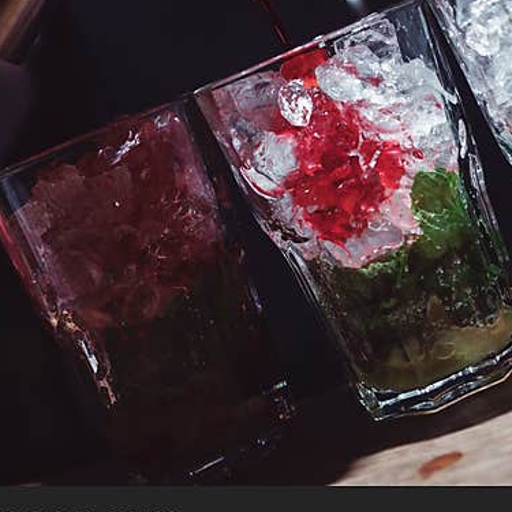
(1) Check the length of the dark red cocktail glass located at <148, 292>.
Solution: 4.6 inches
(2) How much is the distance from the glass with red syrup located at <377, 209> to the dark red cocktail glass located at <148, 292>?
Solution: 3.1 inches
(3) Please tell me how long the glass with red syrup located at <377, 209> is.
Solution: 4.7 inches
